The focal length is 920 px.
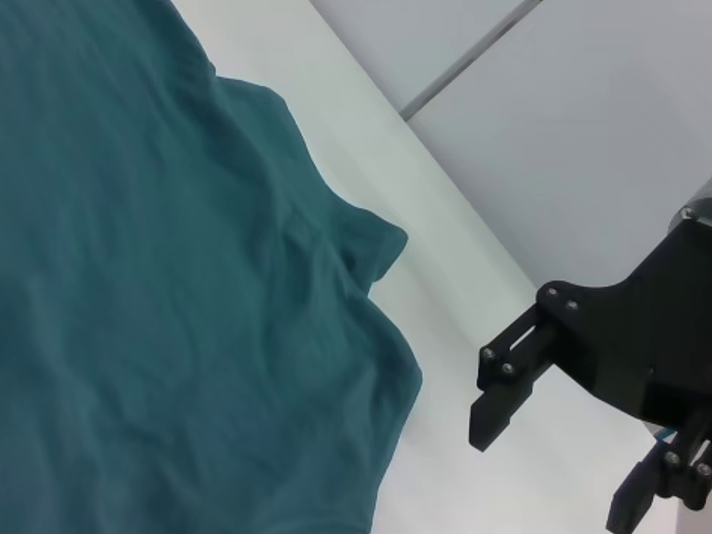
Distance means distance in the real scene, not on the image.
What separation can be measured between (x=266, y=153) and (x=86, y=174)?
0.489ft

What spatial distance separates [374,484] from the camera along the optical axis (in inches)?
16.35

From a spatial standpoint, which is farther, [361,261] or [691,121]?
[691,121]

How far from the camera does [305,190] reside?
21.61 inches

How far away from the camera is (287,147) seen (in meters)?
0.569

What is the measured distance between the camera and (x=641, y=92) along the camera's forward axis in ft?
2.523

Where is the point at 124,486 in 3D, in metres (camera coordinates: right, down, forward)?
(-0.076, 0.072, 0.303)

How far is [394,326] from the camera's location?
51.2 cm

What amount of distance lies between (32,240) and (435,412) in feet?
0.827

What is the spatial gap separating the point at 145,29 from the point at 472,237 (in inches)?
13.90

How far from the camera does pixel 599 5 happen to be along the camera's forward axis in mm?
770

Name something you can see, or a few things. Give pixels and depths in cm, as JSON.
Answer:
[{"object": "shirt", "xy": [58, 248], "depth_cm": 35.1}]

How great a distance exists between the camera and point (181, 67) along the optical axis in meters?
0.531

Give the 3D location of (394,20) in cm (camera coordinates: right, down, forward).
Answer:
(3.6, -22.9, 84.6)

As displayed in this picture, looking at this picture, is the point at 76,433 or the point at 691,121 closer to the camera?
the point at 76,433

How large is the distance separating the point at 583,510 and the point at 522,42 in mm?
410

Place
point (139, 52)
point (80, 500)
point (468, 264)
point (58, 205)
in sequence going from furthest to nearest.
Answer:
point (468, 264) → point (139, 52) → point (58, 205) → point (80, 500)

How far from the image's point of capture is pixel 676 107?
0.760 metres
